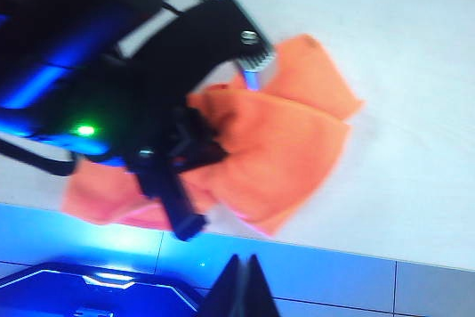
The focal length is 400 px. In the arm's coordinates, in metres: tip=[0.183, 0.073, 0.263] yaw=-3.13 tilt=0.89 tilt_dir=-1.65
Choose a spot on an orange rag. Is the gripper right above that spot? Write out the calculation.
Orange rag: at (282, 134)
Going straight down, the gripper lands at: (236, 246)
Gap right in the image ≈ 0.031 m
Gap up in the image ≈ 0.086 m
Image right, in the arm's axes = (cos(yaw), sin(yaw)) = (cos(-3.13), sin(-3.13)) = (-1.000, -0.012)
Image up, in the arm's axes = (-sin(yaw), cos(yaw)) = (0.012, -1.000)
Move = gap right × image right + gap up × image up = 0.031 × (-1.000, -0.012) + 0.086 × (0.012, -1.000) = (-0.030, -0.086) m
Target = tip + move = (0.183, 0.073) + (-0.030, -0.086) = (0.153, -0.013) m
Length of the move = √((-0.030)² + (-0.086)²) = 0.091 m
Lined up (within 0.02 m)? 0.091 ≥ 0.02, so no
